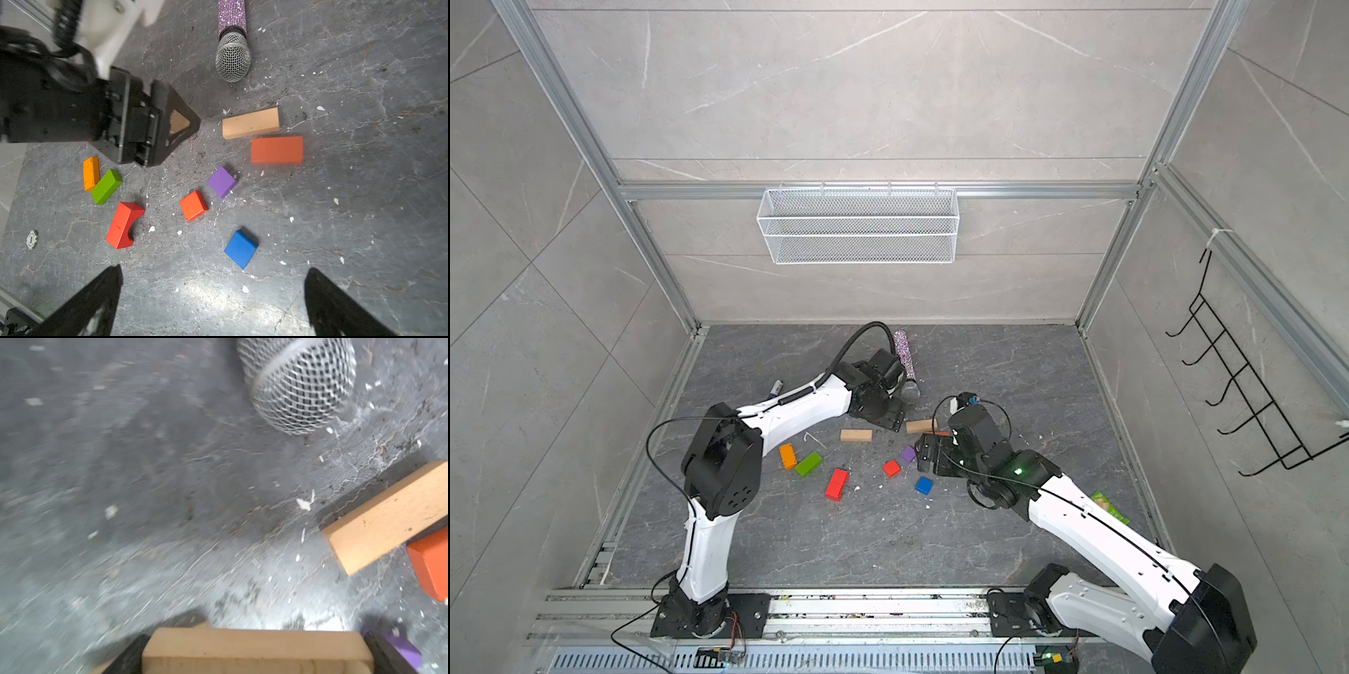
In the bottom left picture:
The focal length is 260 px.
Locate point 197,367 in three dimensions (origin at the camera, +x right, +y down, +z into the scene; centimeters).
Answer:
(-1.4, -7.2, 14.6)

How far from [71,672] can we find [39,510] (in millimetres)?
92

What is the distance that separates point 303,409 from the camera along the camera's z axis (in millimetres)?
103

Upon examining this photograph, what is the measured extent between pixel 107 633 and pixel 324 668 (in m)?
0.13

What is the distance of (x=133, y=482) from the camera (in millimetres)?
156

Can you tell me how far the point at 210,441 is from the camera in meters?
0.15

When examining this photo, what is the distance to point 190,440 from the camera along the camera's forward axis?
150 millimetres

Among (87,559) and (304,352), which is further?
(87,559)

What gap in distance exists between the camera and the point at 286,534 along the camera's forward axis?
149 millimetres

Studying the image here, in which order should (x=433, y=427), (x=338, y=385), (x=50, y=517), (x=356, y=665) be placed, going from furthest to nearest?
(x=50, y=517)
(x=433, y=427)
(x=338, y=385)
(x=356, y=665)

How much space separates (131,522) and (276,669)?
11.1 cm

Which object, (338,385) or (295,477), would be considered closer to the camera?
(338,385)

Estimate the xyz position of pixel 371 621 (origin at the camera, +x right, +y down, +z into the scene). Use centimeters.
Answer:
(9.1, 6.6, 14.8)

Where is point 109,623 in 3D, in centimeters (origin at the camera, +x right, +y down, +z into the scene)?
(-6.6, 6.5, 16.4)

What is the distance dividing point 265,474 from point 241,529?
33 mm

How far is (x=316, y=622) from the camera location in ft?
0.50

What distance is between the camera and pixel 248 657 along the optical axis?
8.2 cm

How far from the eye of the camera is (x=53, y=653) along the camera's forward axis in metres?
0.17

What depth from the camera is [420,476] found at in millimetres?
126

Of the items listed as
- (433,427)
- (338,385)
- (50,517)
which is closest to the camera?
(338,385)

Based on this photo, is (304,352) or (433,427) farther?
(433,427)

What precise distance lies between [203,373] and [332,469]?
89mm

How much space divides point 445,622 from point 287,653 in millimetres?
134
